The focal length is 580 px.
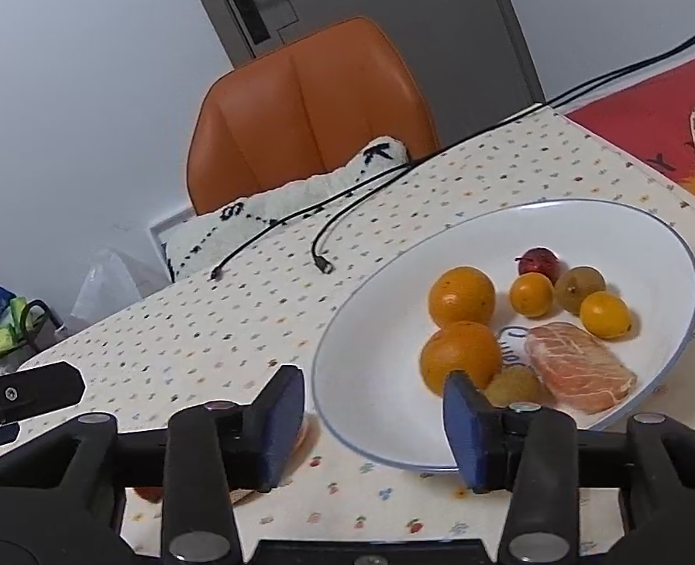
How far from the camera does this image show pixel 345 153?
993mm

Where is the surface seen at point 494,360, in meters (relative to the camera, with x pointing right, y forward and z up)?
(0.069, 0.265, -0.037)

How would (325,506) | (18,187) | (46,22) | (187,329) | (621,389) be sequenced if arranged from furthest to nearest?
1. (18,187)
2. (46,22)
3. (187,329)
4. (325,506)
5. (621,389)

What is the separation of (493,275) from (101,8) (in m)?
1.685

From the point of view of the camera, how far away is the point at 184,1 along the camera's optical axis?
5.152 ft

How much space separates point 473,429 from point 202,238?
937 mm

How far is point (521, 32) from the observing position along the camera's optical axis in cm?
169.8

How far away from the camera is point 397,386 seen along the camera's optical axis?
322 millimetres

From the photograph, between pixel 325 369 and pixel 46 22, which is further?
pixel 46 22

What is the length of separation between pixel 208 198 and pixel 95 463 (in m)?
0.990

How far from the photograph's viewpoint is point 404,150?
87.6 cm

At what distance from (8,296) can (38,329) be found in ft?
0.625

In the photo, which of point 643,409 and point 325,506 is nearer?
point 643,409

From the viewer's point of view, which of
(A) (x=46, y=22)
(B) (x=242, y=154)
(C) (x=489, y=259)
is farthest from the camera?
(A) (x=46, y=22)

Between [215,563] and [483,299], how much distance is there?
277 mm

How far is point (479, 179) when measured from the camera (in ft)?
1.699

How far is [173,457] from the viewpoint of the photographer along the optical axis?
0.260 ft

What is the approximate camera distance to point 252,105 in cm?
101.5

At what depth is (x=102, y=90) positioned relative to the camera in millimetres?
1652

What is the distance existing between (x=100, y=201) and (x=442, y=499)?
181.7cm

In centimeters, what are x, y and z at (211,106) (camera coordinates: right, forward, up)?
(-26.0, 103.6, 32.8)

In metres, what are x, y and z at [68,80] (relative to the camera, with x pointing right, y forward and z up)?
(-0.901, 1.618, 0.630)

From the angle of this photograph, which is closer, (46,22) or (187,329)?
(187,329)
